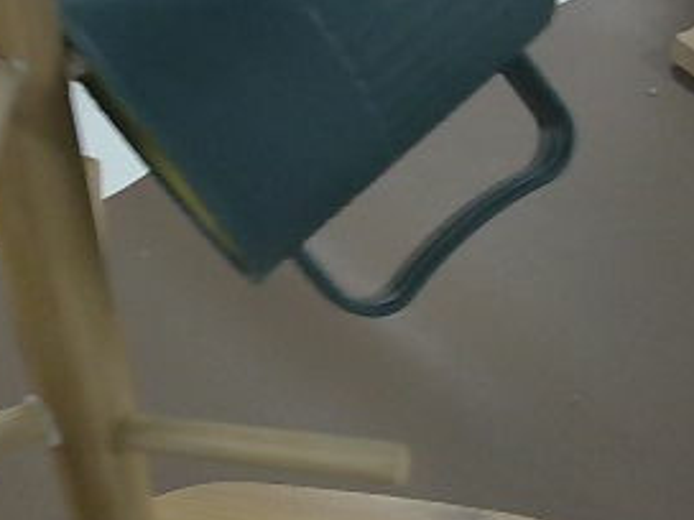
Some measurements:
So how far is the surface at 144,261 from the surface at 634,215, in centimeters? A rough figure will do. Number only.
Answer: 23
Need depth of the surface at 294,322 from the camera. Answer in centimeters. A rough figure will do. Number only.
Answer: 51
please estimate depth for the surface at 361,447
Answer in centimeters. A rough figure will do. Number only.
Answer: 28
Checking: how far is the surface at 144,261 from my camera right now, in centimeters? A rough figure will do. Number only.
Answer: 53
